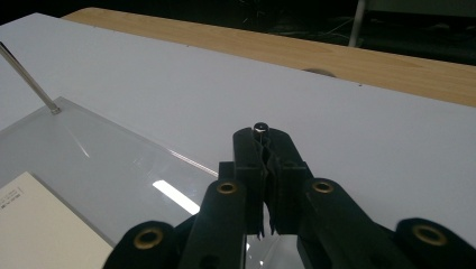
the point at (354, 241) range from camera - 5.2 cm
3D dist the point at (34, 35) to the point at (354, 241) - 51.2 cm
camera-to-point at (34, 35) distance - 38.3 cm
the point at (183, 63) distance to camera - 27.3 cm
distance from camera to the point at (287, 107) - 20.4 cm
